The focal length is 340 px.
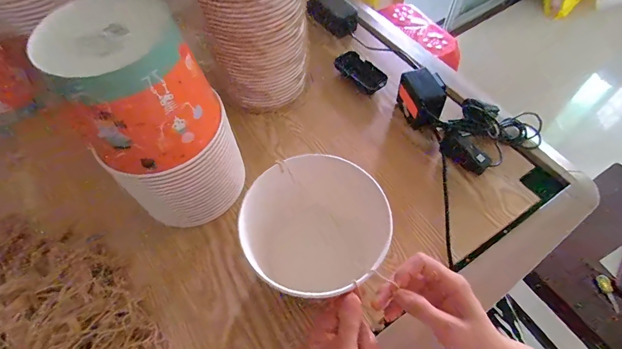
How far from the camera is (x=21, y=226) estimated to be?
0.53 metres

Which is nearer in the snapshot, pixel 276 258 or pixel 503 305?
pixel 276 258

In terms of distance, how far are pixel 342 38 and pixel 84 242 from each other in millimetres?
607

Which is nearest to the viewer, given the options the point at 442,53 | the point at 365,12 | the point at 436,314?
the point at 436,314

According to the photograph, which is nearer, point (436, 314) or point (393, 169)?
point (436, 314)

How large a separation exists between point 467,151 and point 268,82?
353 millimetres

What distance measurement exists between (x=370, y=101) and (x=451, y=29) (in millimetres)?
1905

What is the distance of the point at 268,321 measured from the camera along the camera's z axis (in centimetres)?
43.4

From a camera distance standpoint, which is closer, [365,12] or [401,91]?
[401,91]

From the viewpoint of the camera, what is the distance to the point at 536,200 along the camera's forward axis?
0.52 m

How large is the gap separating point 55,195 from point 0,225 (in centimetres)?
8.5

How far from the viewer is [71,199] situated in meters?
0.59

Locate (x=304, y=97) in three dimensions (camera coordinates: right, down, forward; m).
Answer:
(-0.013, -0.145, 0.639)

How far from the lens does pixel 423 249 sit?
0.48m

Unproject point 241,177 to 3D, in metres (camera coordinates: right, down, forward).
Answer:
(-0.109, 0.004, 0.532)

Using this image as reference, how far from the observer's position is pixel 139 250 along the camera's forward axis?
491mm

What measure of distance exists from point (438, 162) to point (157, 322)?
46.4 centimetres

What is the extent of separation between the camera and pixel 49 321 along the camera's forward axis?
391 millimetres

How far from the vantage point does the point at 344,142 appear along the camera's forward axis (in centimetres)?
58.9

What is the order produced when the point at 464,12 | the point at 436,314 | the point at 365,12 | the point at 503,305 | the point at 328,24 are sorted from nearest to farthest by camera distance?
1. the point at 436,314
2. the point at 503,305
3. the point at 328,24
4. the point at 365,12
5. the point at 464,12

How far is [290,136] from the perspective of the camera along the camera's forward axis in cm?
59.7

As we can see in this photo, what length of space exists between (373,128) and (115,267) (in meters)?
0.46

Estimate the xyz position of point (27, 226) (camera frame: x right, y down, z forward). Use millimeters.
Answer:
(-444, 82, 531)
